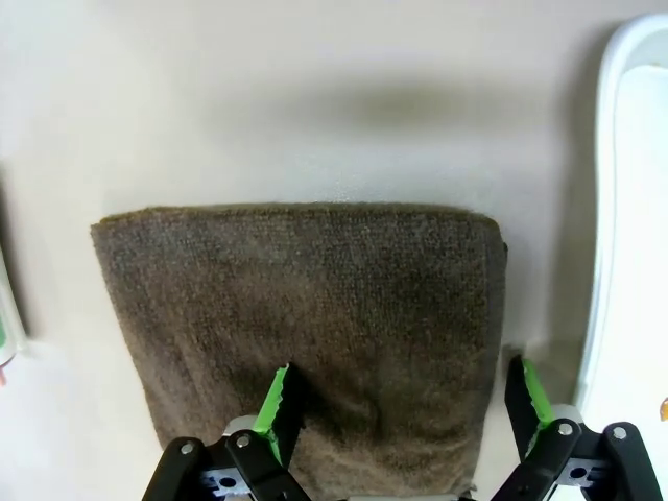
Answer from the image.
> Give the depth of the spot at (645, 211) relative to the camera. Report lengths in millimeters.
Close to 109 mm.
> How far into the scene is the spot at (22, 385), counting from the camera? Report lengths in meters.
About 0.196 m from the camera.
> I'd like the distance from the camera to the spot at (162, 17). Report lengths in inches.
4.7 in.
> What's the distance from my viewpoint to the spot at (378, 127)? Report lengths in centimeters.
Around 12.0 cm.
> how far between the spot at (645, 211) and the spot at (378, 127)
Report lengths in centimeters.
roughly 10.9 cm
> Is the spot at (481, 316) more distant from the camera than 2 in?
yes
